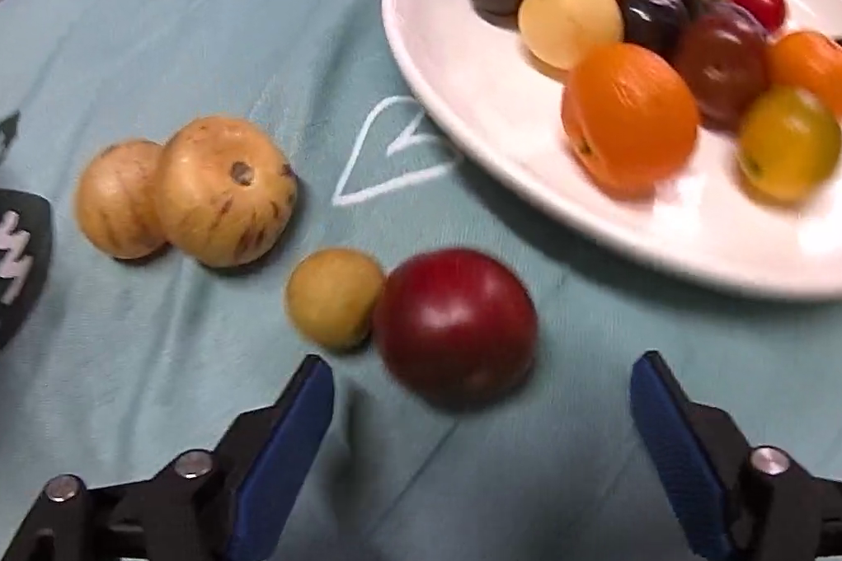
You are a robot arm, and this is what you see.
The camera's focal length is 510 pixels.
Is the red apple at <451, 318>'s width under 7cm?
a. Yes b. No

a

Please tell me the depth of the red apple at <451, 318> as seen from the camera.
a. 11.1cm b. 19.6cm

a

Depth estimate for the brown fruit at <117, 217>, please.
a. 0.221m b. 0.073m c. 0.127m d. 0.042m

c

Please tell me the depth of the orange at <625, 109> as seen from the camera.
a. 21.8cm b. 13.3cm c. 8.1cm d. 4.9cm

b

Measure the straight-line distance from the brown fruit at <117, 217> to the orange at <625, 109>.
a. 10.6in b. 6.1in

b

